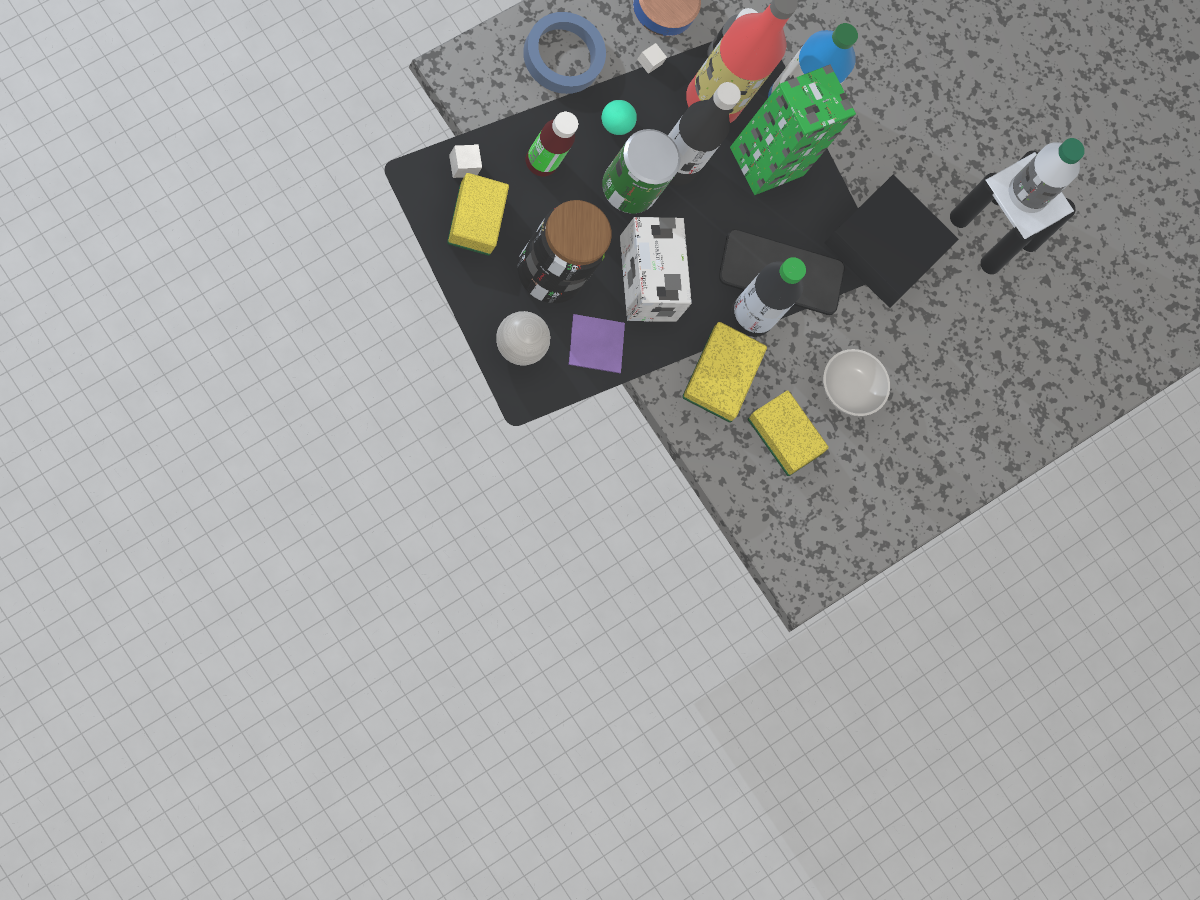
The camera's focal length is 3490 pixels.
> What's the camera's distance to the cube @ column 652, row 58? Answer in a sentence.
The camera is separated from the cube @ column 652, row 58 by 14.8 feet.
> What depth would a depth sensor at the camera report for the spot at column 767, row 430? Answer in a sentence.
The spot at column 767, row 430 lies at roughly 14.4 feet from the camera.
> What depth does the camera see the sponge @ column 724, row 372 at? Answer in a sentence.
Measured from the camera, the sponge @ column 724, row 372 is 14.4 feet away.
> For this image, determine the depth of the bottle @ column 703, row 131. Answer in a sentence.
The camera is separated from the bottle @ column 703, row 131 by 14.2 feet.
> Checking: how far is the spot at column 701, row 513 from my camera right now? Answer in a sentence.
The spot at column 701, row 513 sits 17.0 feet from the camera.
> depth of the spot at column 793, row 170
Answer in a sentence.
From where the picture was taken, the spot at column 793, row 170 is about 14.7 feet away.
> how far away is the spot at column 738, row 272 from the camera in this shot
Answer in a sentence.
Measured from the camera, the spot at column 738, row 272 is 14.6 feet away.
